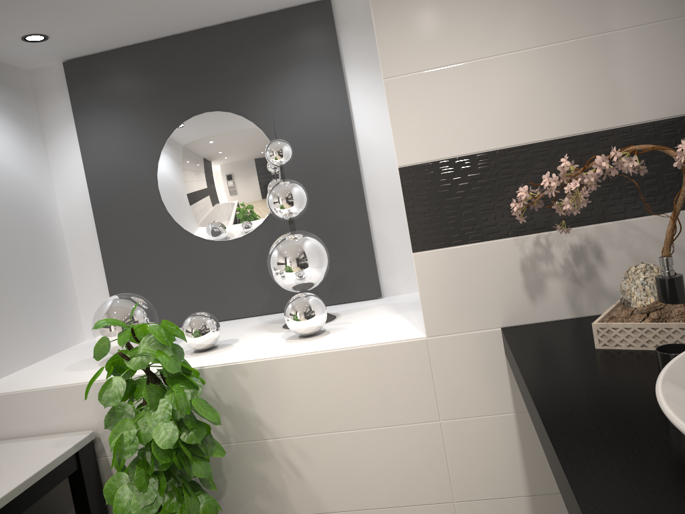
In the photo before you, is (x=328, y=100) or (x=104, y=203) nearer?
(x=328, y=100)

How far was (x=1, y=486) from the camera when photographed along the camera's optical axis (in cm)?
175

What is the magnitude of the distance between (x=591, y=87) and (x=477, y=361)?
36.0 inches

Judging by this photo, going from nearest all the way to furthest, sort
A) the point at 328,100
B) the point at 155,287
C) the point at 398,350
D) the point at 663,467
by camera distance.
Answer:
the point at 663,467 < the point at 398,350 < the point at 328,100 < the point at 155,287

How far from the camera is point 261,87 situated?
2.77 meters

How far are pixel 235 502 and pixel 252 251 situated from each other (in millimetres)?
1156

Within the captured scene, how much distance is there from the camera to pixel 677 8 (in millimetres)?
1725

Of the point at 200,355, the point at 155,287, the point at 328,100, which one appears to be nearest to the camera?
the point at 200,355

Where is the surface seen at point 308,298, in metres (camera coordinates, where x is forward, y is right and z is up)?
(2.20, -0.13, -0.23)

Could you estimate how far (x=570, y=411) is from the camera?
1.17 m

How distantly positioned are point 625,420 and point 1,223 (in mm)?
2566

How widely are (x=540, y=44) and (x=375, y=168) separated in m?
1.09

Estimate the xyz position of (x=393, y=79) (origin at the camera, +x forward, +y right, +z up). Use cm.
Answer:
(187, 16, 50)

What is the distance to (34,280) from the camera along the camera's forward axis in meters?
2.76

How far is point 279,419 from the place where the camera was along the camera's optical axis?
6.67 ft

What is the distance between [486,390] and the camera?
6.27ft

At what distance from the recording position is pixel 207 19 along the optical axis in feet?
8.82

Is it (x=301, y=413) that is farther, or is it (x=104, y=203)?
(x=104, y=203)

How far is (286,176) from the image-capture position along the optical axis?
110 inches

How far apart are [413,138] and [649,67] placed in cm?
72

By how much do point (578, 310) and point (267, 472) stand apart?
1.17 meters

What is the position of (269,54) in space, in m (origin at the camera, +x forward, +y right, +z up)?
(2.75, -0.34, 0.85)
